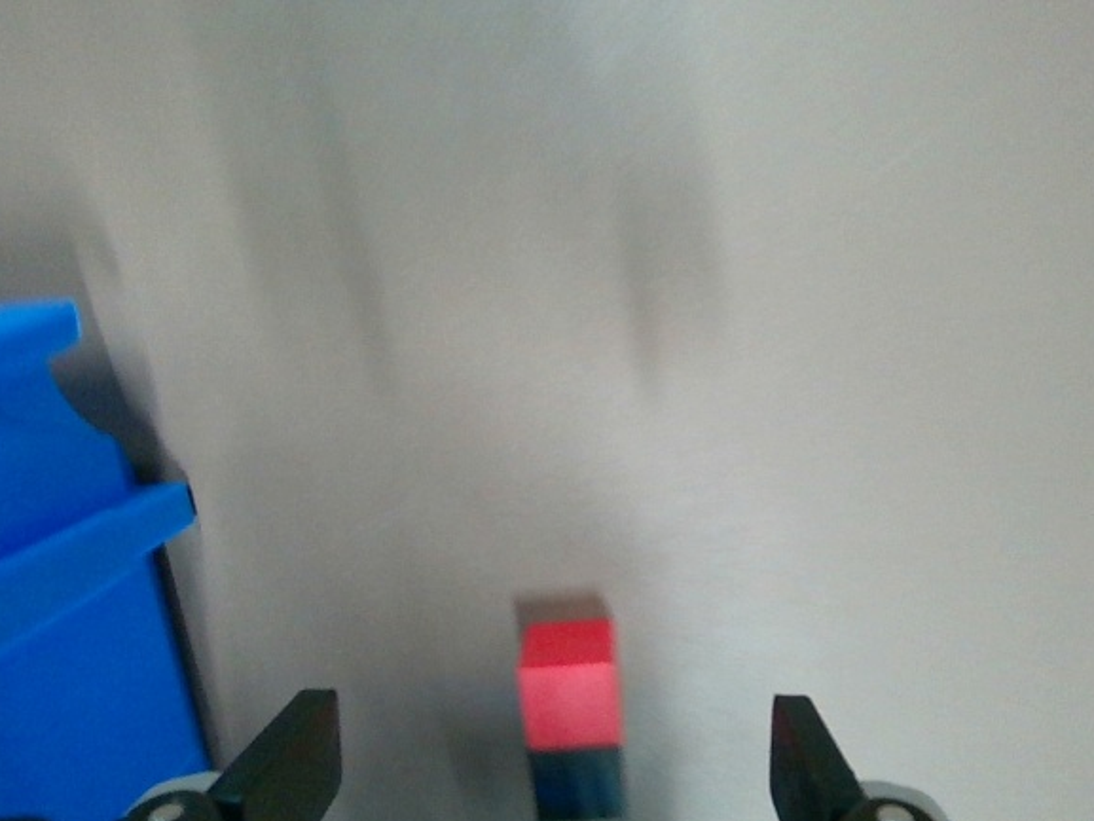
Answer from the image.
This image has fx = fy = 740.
**the red cube at pixel column 567, row 687 how wide**
about 0.033 m

**How much is the distance from the black cube at pixel column 575, row 784 to the red cube at pixel column 567, row 687?**
about 0.040 m

